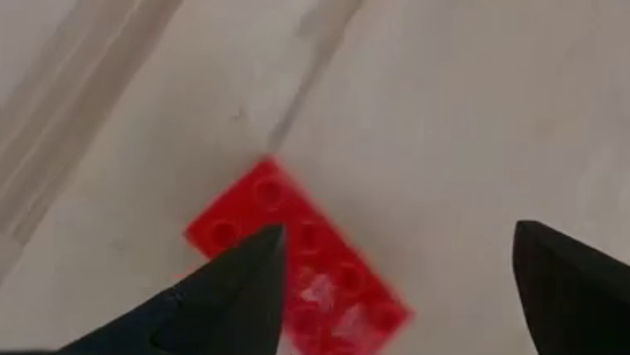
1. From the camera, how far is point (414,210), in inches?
6.9 in
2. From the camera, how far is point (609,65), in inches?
7.5 in
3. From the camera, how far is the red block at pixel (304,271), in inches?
5.9 in
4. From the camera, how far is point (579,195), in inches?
7.4 in
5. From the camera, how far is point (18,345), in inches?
6.2 in
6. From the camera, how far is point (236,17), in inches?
6.5 in
